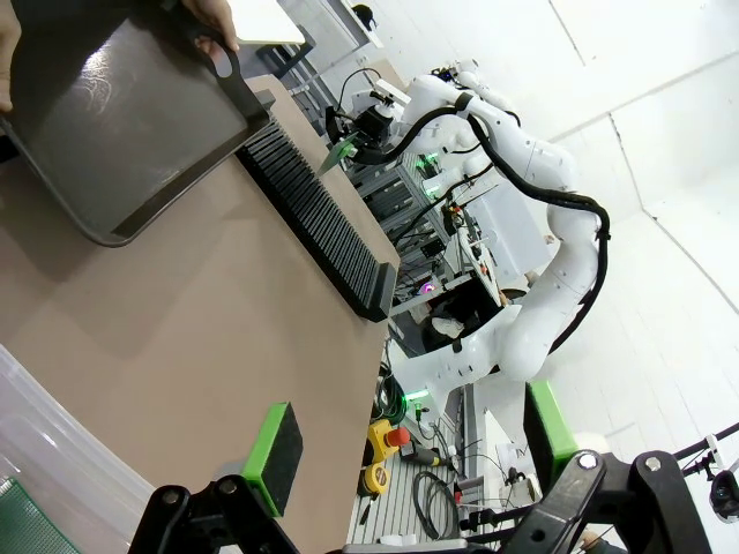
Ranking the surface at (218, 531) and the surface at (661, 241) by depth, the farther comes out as the surface at (661, 241).
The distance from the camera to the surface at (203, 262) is 49.7 cm.
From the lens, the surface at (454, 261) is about 280.7 cm away.
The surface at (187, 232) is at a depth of 49.0 cm.
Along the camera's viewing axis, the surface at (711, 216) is 318.7 cm out.
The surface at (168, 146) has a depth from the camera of 45.1 cm.
